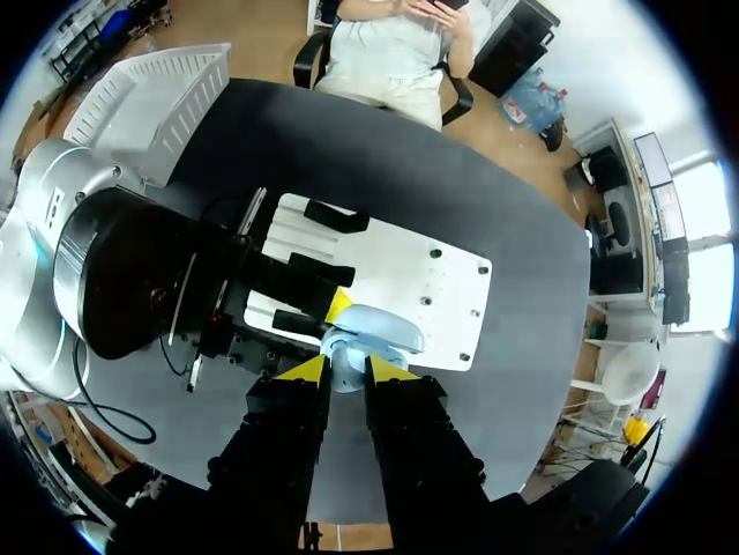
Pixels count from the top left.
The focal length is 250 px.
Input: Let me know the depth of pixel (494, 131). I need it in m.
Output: 1.333 metres
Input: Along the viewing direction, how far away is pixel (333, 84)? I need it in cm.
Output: 58.6 centimetres
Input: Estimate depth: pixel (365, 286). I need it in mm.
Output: 278 millimetres
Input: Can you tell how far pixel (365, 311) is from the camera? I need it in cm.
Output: 11.9 centimetres
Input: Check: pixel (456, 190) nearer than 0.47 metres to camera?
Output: Yes
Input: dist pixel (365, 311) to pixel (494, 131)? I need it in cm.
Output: 186.0 centimetres
